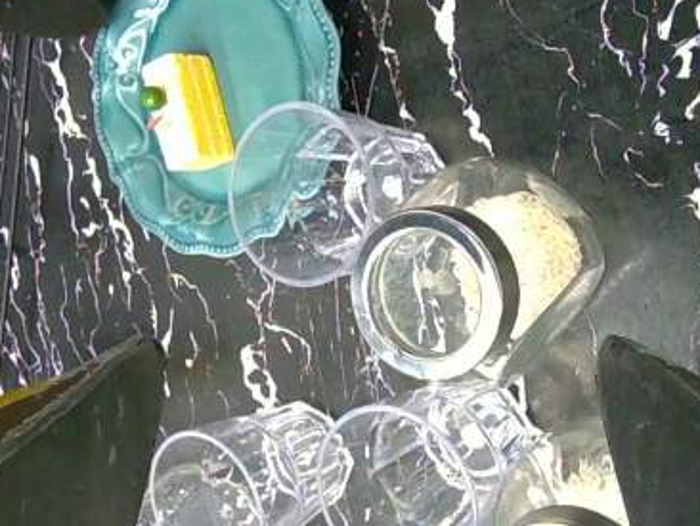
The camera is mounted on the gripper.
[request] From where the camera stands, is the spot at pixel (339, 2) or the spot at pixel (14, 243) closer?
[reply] spot at pixel (339, 2)
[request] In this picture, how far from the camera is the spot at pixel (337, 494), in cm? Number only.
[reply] 42.1
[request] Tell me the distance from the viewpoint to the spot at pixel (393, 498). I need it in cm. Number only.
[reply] 39.2
